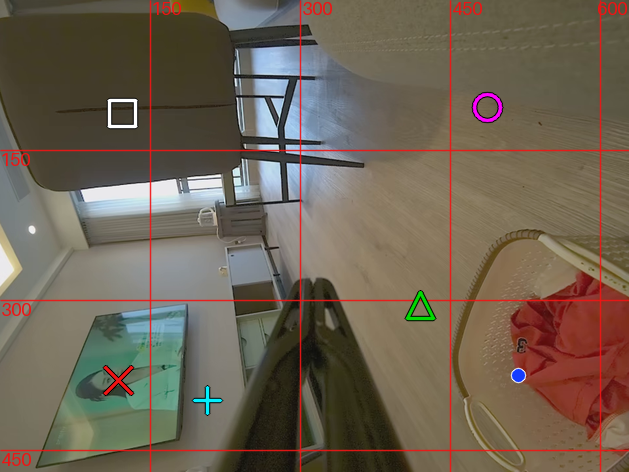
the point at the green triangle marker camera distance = 87 cm
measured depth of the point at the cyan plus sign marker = 206 cm
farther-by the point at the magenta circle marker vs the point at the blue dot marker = 11 cm
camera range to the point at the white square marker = 79 cm
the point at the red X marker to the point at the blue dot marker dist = 243 cm
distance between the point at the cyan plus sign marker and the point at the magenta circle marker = 220 cm
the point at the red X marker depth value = 212 cm
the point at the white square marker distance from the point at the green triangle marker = 92 cm
